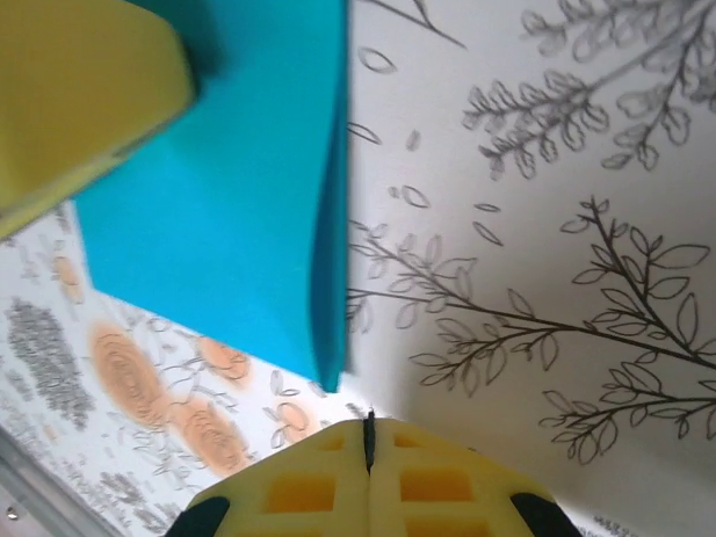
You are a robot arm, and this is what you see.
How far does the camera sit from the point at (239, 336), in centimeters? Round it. 12 centimeters
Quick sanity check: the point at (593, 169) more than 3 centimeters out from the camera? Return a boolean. true
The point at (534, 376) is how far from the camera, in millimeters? 80 millimeters
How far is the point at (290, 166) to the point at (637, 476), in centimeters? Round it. 8 centimeters
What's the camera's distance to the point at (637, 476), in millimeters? 77 millimeters
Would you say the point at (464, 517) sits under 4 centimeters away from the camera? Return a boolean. false
